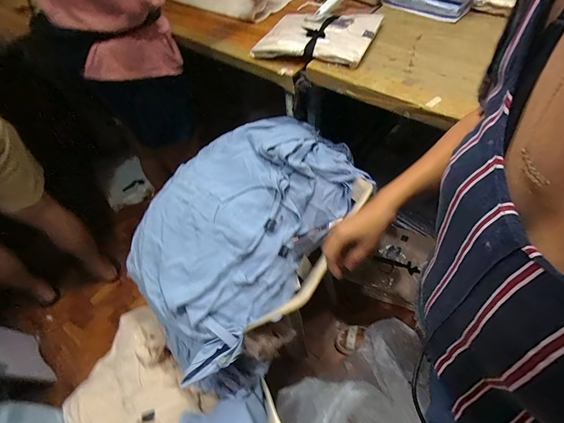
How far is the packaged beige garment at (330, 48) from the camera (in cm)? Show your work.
Edges: (256, 42), (372, 41)
Actual span ~ 26.5 cm
Span in the image = sqrt((372 - 256)**2 + (42 - 41)**2) = 116 px
Focal length ~ 290 px
Distance from the camera = focal length * actual span / span in the image = 290 * 26.5 / 116 = 66.2 cm
